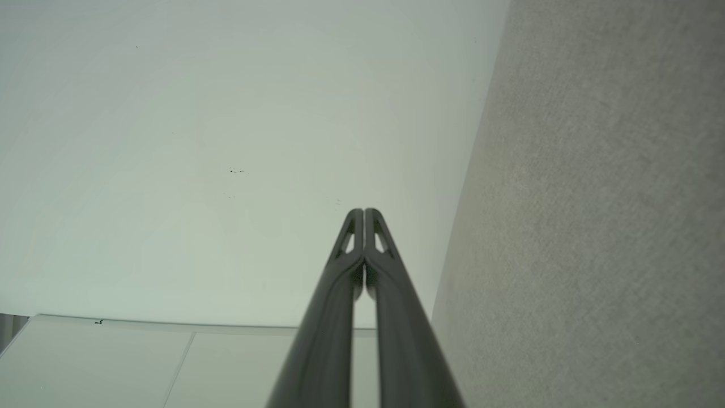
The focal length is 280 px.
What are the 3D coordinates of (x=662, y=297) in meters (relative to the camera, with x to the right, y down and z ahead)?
(0.144, 0.046, 0.124)

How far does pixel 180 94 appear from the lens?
0.457m

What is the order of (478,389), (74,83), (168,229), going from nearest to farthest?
(478,389) < (74,83) < (168,229)

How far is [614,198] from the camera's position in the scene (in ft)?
0.488

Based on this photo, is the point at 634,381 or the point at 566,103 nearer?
the point at 634,381

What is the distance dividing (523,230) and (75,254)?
0.916 m

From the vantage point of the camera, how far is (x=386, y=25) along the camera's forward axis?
0.416m

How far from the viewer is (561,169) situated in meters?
0.189

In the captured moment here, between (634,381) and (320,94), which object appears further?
(320,94)

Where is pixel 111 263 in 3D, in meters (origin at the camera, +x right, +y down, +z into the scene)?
(-0.595, 0.150, 0.639)

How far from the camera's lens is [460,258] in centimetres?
38.6

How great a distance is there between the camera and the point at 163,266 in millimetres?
647

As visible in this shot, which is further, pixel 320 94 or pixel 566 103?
pixel 320 94

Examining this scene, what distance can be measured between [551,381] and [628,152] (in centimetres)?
16.9

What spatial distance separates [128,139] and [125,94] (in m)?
0.082

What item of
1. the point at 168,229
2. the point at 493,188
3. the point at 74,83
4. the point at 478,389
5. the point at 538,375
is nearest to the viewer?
the point at 538,375

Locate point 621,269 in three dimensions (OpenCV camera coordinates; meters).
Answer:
(0.142, 0.038, 0.145)

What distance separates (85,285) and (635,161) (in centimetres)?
102.9

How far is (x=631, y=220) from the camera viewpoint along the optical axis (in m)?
0.139

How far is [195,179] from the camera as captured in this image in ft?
1.764

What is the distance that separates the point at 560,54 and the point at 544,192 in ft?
0.324

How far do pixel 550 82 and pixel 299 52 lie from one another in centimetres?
36.5

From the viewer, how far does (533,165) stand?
0.219 metres
